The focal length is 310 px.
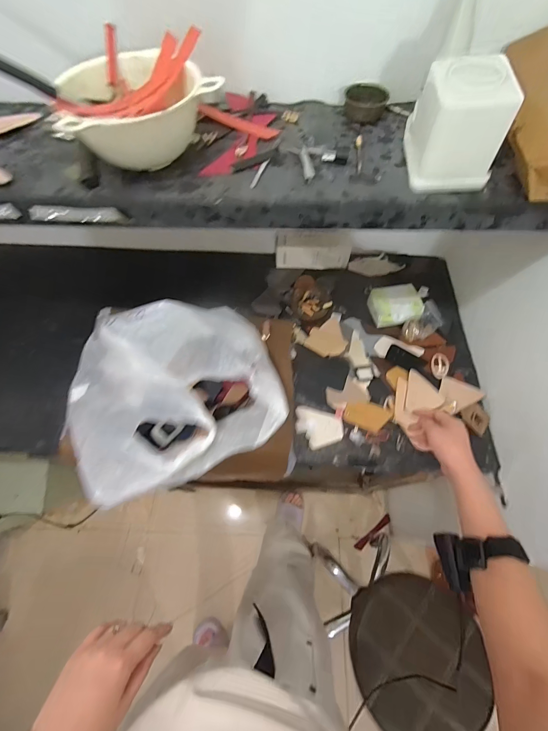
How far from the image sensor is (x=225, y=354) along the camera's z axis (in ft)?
1.645

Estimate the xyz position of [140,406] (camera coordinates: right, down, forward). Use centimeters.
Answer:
(-22.3, 6.9, 52.2)

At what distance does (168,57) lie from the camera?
491 mm

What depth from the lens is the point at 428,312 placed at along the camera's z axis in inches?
32.17

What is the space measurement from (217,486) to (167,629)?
41.42 inches

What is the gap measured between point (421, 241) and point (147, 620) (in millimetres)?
1636

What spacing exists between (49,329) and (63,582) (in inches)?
42.18

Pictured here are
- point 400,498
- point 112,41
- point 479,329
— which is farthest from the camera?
point 400,498

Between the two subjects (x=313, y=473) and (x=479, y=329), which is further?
(x=313, y=473)

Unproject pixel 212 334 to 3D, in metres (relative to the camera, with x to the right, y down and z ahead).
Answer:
(-0.107, -0.053, 0.539)

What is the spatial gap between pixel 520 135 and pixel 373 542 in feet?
4.440

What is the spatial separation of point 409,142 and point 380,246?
1.360 feet

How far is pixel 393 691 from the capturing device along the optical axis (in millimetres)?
680

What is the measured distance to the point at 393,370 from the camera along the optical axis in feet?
2.578

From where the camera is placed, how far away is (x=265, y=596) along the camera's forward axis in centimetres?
78.5

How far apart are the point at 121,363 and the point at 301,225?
42.4 cm

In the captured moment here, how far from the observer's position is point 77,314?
2.666 ft

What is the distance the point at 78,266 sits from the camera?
0.814m

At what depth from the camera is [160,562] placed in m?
1.280

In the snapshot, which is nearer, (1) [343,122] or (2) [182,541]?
(1) [343,122]

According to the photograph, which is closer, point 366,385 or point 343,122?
point 343,122

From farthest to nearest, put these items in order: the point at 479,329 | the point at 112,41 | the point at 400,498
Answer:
the point at 400,498 → the point at 479,329 → the point at 112,41

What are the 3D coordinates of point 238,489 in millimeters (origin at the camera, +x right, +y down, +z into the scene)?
(-161, 564, 1418)
